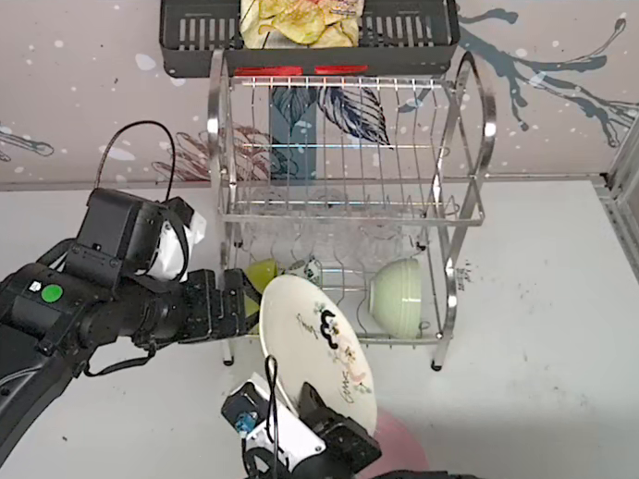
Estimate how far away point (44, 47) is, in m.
1.074
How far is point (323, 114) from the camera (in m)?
1.181
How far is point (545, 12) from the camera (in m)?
1.027
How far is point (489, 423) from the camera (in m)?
0.942
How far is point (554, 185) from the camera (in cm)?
122.7
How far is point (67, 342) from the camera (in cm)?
48.6
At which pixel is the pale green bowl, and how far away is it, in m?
(397, 294), 0.905 m
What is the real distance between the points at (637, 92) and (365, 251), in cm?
56.0
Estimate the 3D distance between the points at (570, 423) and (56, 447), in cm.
71.8
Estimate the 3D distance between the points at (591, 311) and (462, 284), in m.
0.202
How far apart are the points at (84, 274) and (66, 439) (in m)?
0.458
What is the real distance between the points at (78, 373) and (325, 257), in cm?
61.0
